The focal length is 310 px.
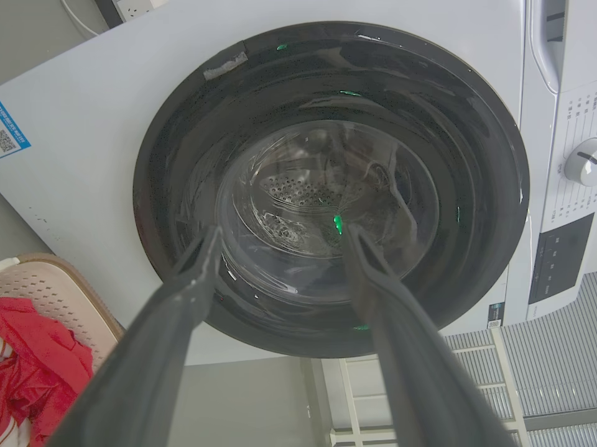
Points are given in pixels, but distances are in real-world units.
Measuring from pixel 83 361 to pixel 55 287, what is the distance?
0.385 ft

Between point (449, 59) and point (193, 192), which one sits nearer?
point (449, 59)

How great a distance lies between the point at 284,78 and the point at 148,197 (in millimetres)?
231

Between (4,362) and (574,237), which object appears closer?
(4,362)

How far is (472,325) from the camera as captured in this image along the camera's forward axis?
0.560 meters

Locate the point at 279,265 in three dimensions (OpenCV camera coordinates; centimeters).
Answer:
(-3.3, 7.2, 53.0)

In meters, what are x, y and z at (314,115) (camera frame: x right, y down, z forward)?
(0.018, -0.123, 0.343)

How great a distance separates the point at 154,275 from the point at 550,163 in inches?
24.22

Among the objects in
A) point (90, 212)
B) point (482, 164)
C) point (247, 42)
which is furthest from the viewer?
point (90, 212)

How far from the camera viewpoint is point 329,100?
328 millimetres

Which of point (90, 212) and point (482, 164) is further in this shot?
point (90, 212)

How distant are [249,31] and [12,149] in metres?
0.379

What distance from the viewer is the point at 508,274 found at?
495 mm

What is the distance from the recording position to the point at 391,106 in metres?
0.329

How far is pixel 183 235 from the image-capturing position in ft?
1.409

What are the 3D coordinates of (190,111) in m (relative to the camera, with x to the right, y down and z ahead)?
(-0.118, -0.123, 0.325)

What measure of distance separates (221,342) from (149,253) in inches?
11.12

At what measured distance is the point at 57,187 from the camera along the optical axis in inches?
17.00

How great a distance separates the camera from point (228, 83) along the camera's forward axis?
30.6 centimetres

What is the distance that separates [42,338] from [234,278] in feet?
0.879

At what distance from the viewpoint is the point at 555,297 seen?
0.539 m

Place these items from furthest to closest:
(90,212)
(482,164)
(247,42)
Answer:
1. (90,212)
2. (482,164)
3. (247,42)

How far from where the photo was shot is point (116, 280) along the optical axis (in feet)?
1.772
